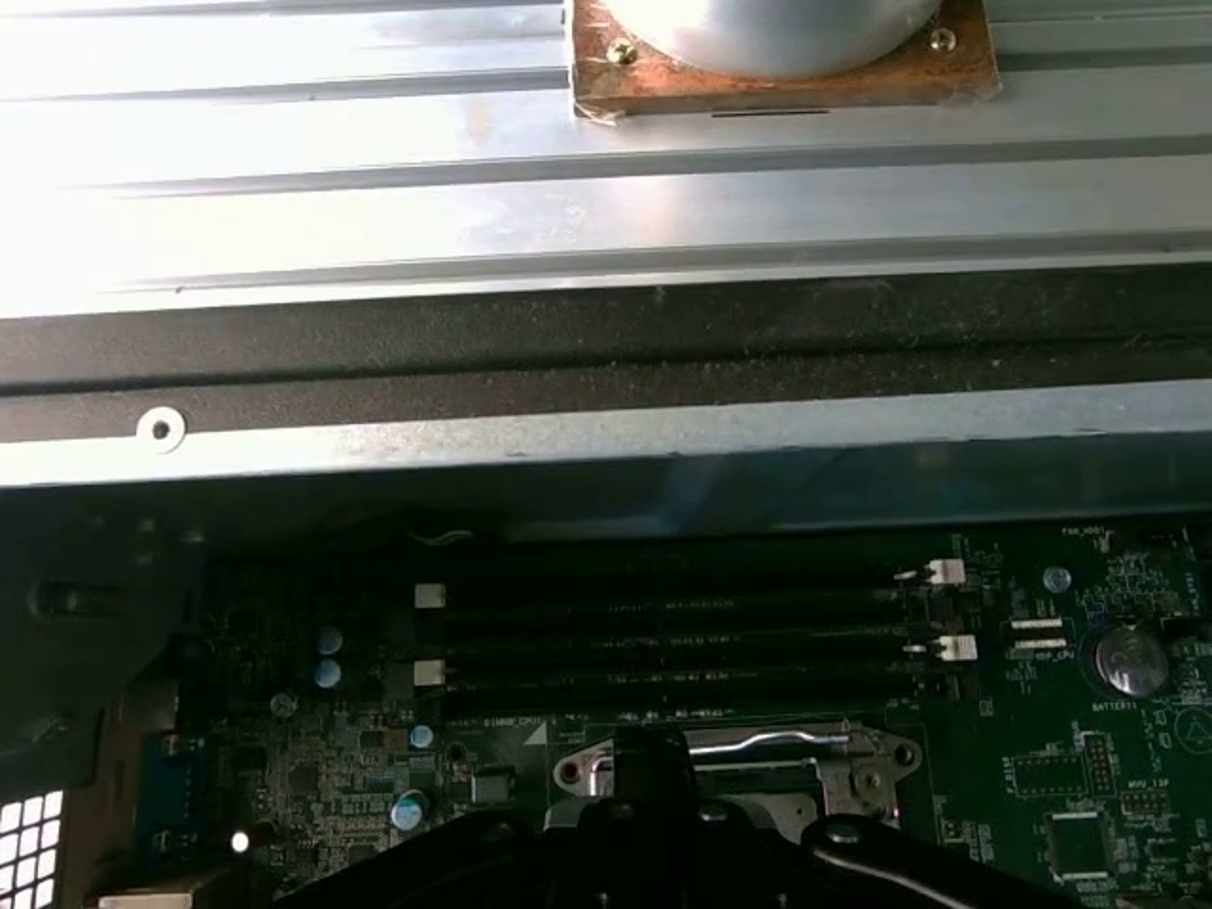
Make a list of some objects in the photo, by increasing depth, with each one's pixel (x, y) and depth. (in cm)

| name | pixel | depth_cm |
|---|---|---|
| black RAM slot | [862, 684] | 21.2 |
| green motherboard | [1031, 703] | 21.3 |
| black RAM slot | [521, 658] | 21.5 |
| black RAM slot | [784, 608] | 21.8 |
| black RAM slot | [764, 563] | 22.2 |
| copper heatsink plate | [953, 59] | 27.4 |
| ridged aluminum panel | [154, 154] | 28.2 |

